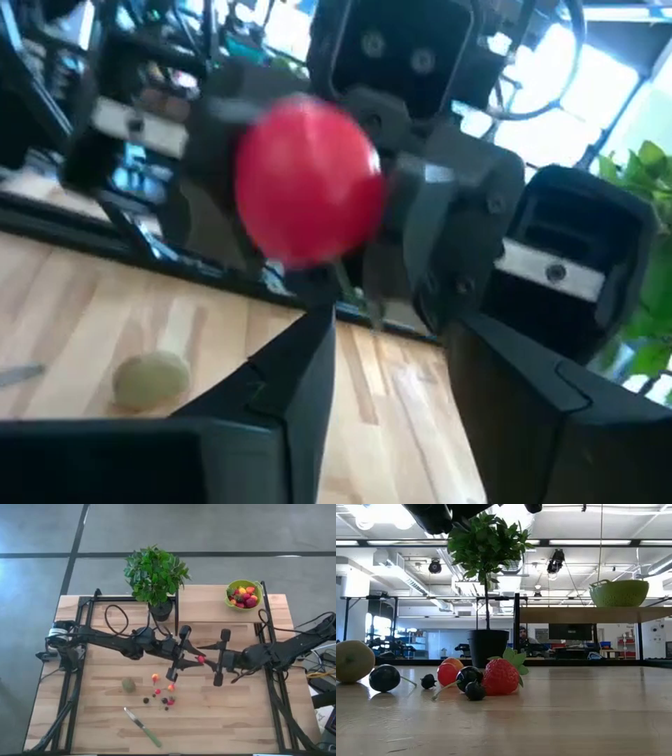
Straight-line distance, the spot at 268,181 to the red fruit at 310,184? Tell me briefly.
roughly 0.7 centimeters
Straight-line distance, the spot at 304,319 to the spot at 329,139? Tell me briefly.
roughly 4.0 centimeters
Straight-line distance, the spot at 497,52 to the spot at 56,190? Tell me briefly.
roughly 71.7 centimeters
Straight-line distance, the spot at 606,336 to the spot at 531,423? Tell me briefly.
roughly 9.3 centimeters
